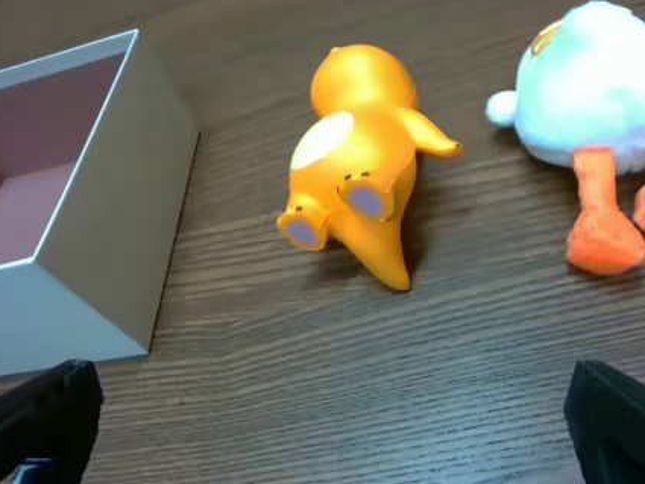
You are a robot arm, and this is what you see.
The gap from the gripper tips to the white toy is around 192 mm.
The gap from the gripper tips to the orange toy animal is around 134 mm.
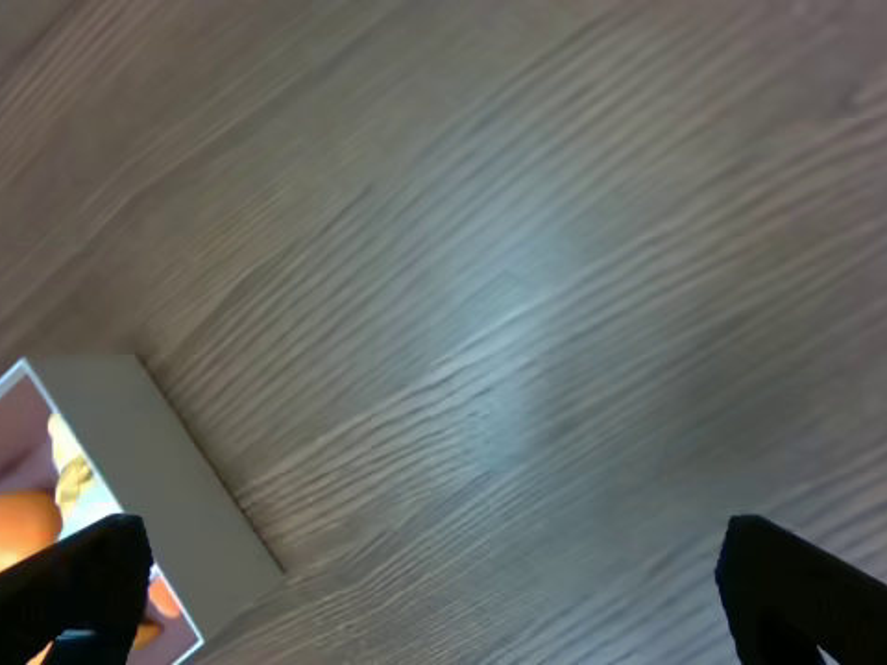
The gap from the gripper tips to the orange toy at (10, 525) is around 414 mm.
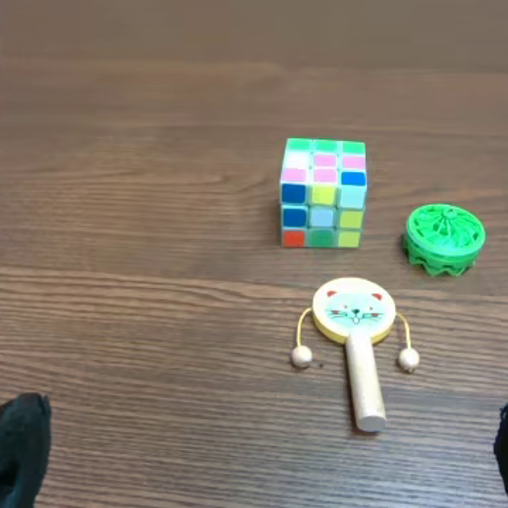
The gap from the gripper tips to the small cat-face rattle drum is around 189 mm.
